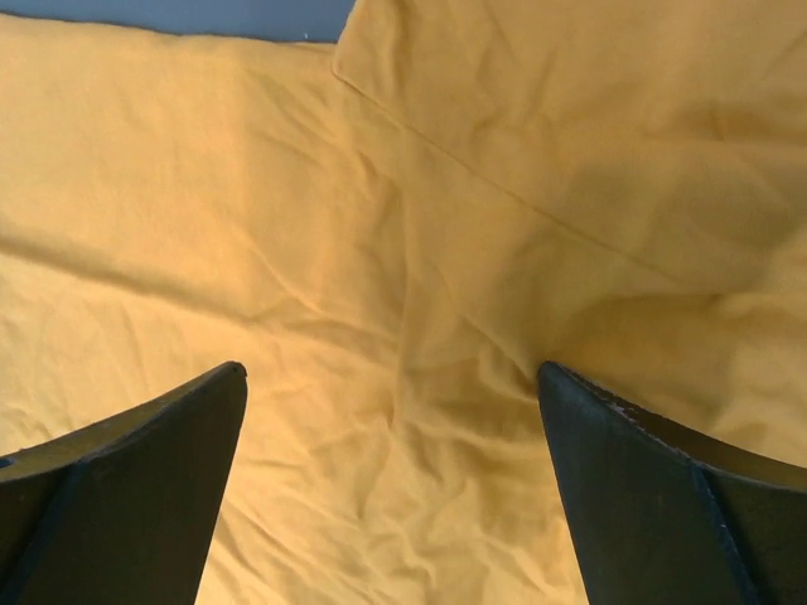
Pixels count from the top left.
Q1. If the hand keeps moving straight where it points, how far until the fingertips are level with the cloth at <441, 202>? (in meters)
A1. 0.038

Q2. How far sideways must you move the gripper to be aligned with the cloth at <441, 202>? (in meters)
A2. right 0.015

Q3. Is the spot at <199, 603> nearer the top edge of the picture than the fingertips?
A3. no

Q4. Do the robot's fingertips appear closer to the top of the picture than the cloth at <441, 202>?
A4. no

